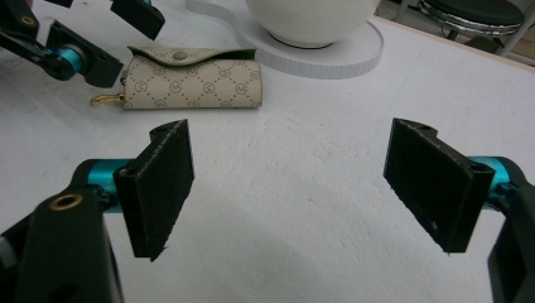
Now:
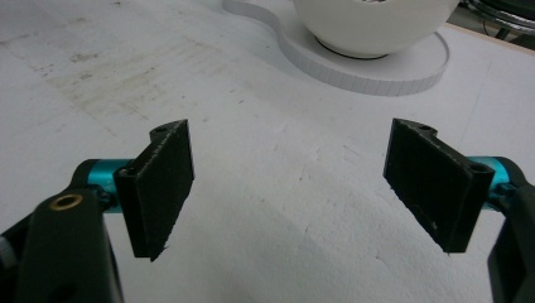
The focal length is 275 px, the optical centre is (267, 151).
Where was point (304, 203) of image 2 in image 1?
[255, 165]
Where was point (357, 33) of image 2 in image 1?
[301, 24]
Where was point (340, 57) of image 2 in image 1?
[290, 47]
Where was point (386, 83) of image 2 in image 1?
[330, 68]
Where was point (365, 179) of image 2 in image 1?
[308, 145]
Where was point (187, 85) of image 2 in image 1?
hidden
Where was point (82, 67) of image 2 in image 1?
hidden
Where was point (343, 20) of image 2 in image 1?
[288, 13]
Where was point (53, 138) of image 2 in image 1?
[24, 121]
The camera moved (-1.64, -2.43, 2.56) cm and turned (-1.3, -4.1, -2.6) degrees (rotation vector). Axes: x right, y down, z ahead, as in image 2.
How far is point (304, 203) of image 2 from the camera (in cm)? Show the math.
Match in image 1: (255, 165)
Lens distortion: small
Corrected for the turn = (255, 165) rotated by (1.3, 4.1, 2.6) degrees = (274, 159)
Disparity in y = 159 - 203 = -44 px
Pixels from centre = 159 - 151 = 8 px
Depth = (focal length * move down - pixels from centre * move ahead) / disparity = (275 * (-2.43) - 8 * 2.56) / (-44) = (-668.25 - 20.48) / (-44) = -688.73 / (-44) = 15.7 cm
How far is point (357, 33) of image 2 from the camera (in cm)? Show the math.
Match in image 1: (301, 24)
Lens distortion: small
Corrected for the turn = (301, 24) rotated by (1.3, 4.1, 2.6) degrees = (328, 17)
Disparity in x = 328 - 357 = -29 px
Pixels from centre = 328 - 267 = 61 px
Depth = (focal length * move right - pixels from centre * move ahead) / disparity = (275 * (-1.64) - 61 * 2.56) / (-29) = (-451 - 156.16) / (-29) = -607.16 / (-29) = 20.9 cm
